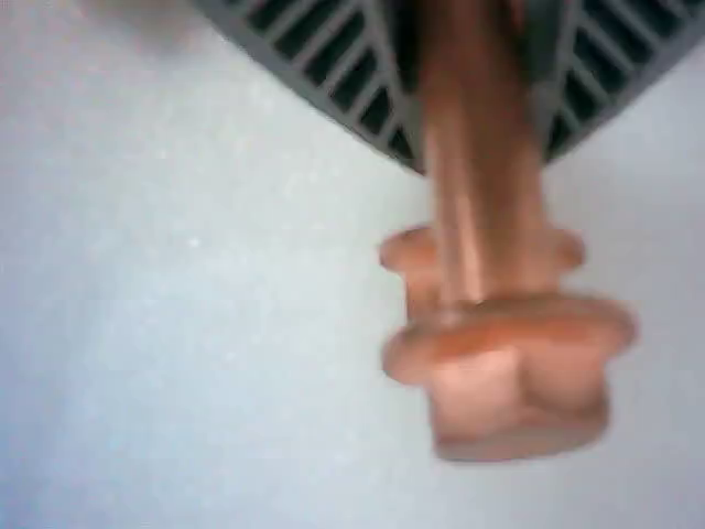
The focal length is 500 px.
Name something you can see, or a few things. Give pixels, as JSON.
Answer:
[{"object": "copper bolt", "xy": [496, 353]}]

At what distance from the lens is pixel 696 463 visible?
15.5cm
